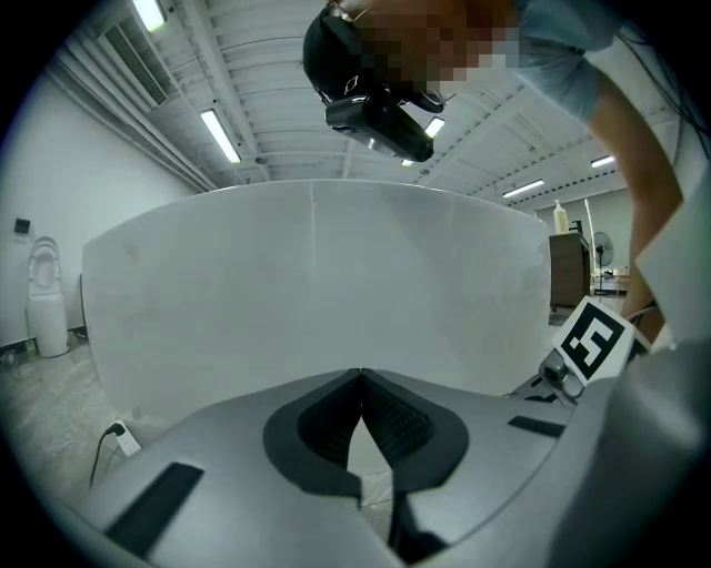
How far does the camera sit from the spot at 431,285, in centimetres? It's roughly 25.2 cm from the lens.
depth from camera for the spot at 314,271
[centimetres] 23.0 cm from the camera.
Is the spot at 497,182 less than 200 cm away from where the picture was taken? nope
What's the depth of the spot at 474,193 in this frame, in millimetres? The camera is 3842 mm from the spot at 474,193.
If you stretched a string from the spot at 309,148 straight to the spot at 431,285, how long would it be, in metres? Roughly 3.434 m.
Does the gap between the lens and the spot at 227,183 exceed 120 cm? yep
